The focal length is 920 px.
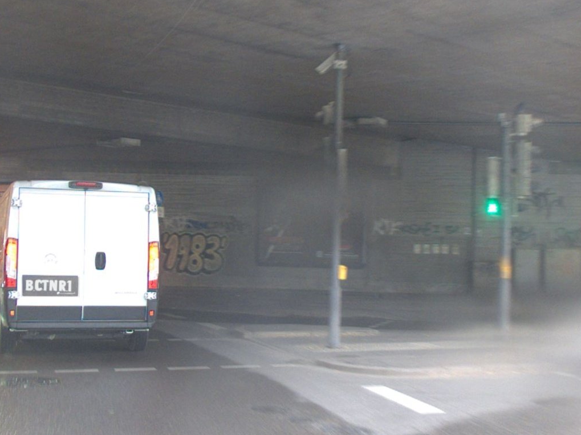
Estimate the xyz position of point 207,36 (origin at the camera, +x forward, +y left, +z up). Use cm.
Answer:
(1348, 122, 253)

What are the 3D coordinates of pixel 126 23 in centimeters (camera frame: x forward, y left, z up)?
(1269, 227, 257)

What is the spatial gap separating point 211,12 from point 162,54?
9.66 ft

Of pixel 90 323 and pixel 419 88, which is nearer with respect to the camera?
pixel 90 323

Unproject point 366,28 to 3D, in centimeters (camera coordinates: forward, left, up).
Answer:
(1268, -103, 247)

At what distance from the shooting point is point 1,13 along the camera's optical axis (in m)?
12.4

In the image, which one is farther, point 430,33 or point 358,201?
point 358,201

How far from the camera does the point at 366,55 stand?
14534mm

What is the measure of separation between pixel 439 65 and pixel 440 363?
585 centimetres

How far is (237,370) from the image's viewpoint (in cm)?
1064

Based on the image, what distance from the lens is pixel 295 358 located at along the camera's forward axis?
12.1 m

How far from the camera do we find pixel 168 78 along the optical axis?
56.2 ft

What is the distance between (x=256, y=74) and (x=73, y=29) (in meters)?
4.03

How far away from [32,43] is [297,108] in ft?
25.1

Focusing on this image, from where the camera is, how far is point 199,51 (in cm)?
1446

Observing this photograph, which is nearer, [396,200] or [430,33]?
[430,33]

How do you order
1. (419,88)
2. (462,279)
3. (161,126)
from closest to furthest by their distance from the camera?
(419,88)
(161,126)
(462,279)

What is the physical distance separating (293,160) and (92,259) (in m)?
20.2

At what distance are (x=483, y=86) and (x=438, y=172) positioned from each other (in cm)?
1448

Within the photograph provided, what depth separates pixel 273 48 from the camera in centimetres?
1420

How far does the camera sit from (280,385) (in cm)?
944

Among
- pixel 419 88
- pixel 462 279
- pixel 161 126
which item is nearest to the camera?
pixel 419 88

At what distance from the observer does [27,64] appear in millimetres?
16192
